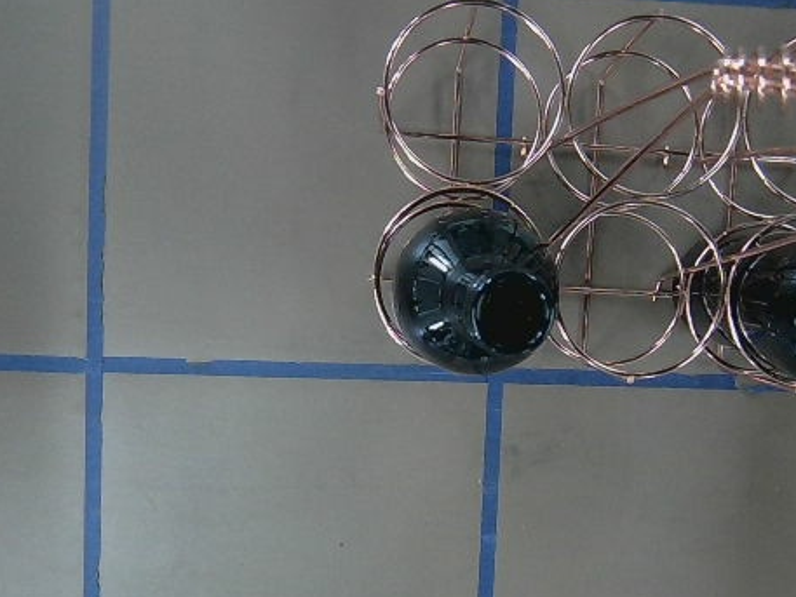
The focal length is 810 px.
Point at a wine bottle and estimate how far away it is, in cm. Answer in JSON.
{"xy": [476, 286], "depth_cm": 24.8}
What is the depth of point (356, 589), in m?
0.50
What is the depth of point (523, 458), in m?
0.50
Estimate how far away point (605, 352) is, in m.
0.50
